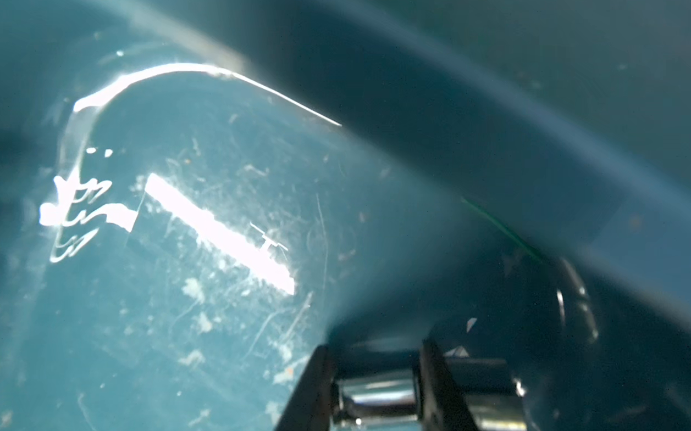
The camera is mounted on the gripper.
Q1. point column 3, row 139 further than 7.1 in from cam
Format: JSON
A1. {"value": false}

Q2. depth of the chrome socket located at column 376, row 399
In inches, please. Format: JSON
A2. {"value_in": 3.8}

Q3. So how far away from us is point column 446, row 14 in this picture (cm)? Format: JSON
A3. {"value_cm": 7.4}

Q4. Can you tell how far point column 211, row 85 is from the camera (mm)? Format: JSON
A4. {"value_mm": 81}

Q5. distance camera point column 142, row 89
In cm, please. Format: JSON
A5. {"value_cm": 8.2}

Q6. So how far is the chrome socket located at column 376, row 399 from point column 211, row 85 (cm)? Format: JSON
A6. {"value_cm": 8.0}

